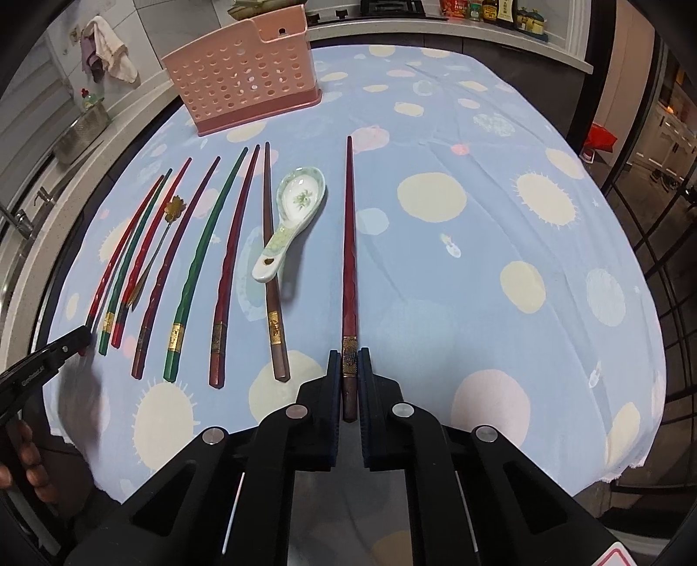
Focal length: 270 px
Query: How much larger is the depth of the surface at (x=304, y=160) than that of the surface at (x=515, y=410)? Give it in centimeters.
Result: 10.8
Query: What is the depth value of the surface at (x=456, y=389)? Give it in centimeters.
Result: 12.2
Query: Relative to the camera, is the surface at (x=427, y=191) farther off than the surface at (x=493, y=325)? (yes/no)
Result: Yes.
